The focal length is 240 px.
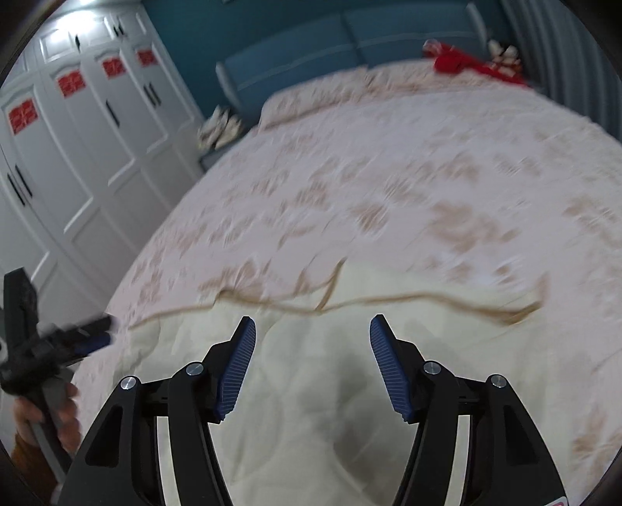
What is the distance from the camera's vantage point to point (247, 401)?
19.7cm

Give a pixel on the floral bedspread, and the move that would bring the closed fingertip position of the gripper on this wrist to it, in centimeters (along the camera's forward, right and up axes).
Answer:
(389,175), offset (27.5, 13.8, 19.2)

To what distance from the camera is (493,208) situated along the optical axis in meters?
0.260

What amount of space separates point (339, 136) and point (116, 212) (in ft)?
4.028

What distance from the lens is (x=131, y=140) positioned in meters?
1.060

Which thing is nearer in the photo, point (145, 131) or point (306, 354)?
point (306, 354)

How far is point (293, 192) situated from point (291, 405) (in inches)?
16.16

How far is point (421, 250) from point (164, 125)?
1892mm

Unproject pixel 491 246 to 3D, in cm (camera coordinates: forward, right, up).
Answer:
(22.5, 21.0, 1.7)

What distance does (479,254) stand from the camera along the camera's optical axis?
8.94 inches

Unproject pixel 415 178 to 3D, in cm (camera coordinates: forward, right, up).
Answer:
(36.9, 17.6, 14.1)

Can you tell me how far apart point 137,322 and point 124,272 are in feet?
3.048

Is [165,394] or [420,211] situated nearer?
[165,394]

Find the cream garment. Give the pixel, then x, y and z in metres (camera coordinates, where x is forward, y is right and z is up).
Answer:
(311, 389), at (0.184, -0.001, -0.108)

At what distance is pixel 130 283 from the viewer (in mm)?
522

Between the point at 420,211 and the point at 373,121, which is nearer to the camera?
the point at 420,211

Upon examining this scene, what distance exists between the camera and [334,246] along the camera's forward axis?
0.328 metres

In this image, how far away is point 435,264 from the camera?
24.5 centimetres

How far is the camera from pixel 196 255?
46.9 cm
